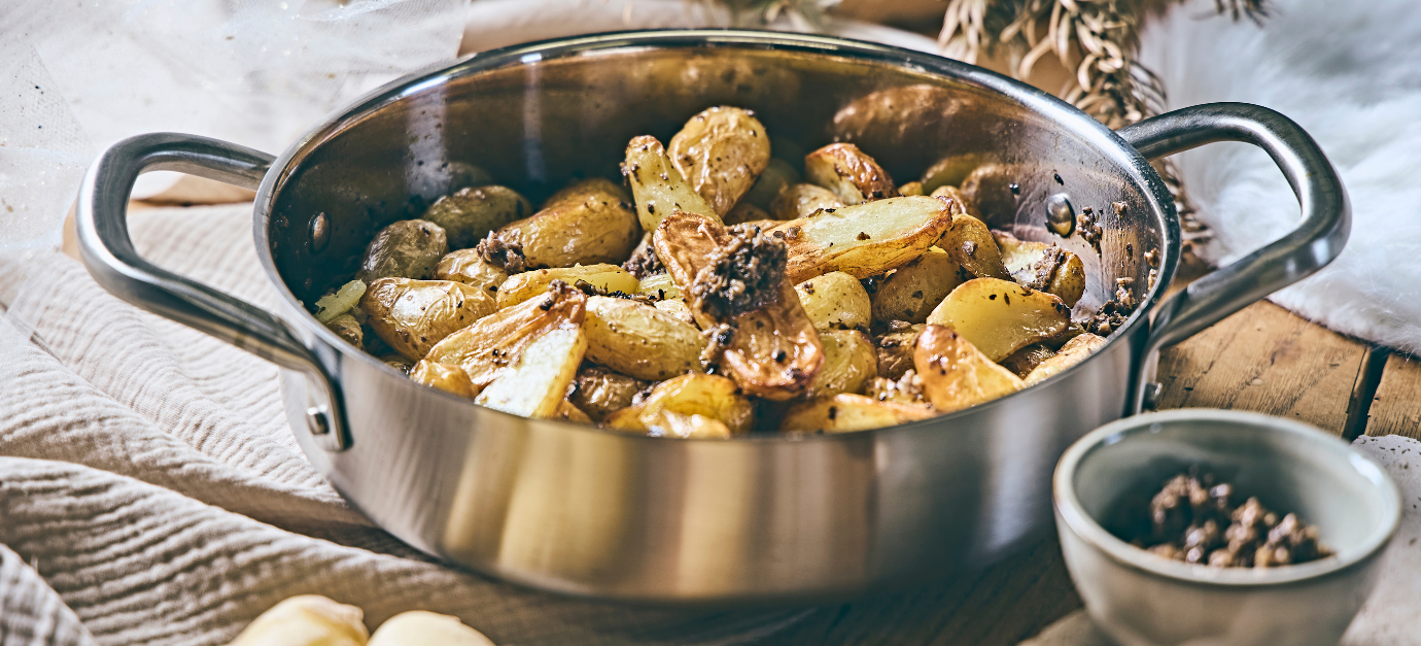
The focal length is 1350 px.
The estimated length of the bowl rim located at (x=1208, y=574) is 73 mm.
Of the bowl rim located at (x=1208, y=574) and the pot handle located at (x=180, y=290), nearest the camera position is the bowl rim.
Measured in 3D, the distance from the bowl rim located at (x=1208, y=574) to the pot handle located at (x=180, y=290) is 242 mm.
